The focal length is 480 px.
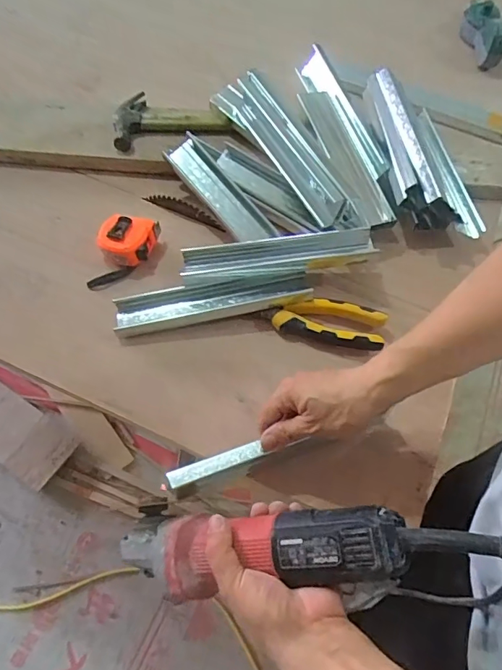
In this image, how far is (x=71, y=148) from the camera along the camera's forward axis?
677mm

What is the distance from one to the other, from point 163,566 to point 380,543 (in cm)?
18.8

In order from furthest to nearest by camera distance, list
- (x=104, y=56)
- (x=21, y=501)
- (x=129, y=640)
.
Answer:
(x=21, y=501), (x=129, y=640), (x=104, y=56)

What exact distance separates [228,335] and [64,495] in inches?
33.39

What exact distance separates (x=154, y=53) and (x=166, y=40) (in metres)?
0.036

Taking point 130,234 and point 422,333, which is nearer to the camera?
point 422,333

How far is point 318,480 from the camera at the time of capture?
49.9 cm

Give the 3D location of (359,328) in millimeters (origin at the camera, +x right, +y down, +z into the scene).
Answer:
(133, -8, 584)

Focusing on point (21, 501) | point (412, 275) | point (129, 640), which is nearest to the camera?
point (412, 275)

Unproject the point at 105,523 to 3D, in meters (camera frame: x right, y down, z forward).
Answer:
(-0.358, 0.463, 1.170)

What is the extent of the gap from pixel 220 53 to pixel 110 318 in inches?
21.16

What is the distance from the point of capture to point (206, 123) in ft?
2.276

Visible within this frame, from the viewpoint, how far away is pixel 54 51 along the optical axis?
2.625 ft

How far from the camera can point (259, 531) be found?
401mm

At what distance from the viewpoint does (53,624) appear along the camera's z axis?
106.7 cm

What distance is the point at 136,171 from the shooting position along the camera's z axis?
68.3 cm

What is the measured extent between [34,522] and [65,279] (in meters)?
0.825

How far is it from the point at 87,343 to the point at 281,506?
29.7 centimetres

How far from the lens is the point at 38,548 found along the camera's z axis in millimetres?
1139

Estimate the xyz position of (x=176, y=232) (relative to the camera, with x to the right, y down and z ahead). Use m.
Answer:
(-0.101, -0.139, 0.645)

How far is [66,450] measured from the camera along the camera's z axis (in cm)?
120.1

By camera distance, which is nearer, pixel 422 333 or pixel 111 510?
pixel 422 333
